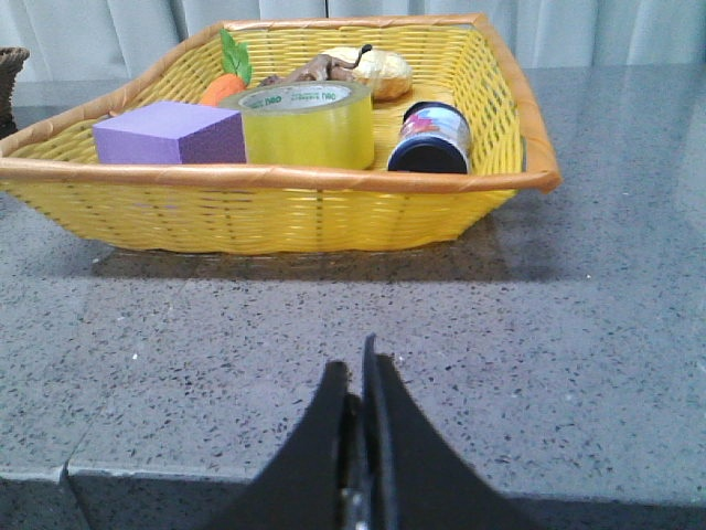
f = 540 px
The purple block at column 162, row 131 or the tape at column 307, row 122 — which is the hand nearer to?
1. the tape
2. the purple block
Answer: 2
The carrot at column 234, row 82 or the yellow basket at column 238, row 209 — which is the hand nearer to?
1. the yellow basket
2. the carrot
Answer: 1
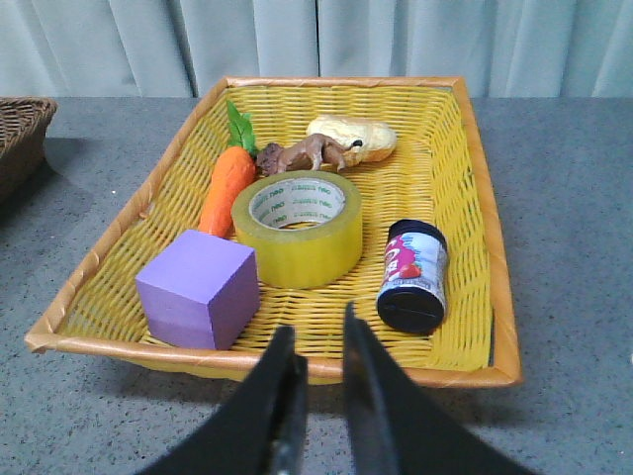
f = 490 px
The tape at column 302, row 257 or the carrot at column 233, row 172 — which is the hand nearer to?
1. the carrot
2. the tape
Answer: 2
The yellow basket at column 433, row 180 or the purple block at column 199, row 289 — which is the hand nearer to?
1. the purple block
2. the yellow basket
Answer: 1
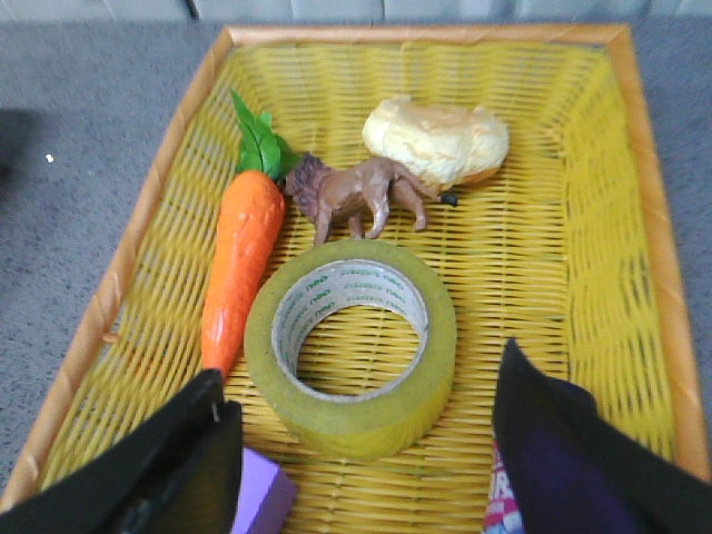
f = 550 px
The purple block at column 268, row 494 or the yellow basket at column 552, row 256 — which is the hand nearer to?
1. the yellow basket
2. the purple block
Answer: 2
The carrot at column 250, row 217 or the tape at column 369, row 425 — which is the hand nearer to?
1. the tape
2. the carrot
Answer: 1
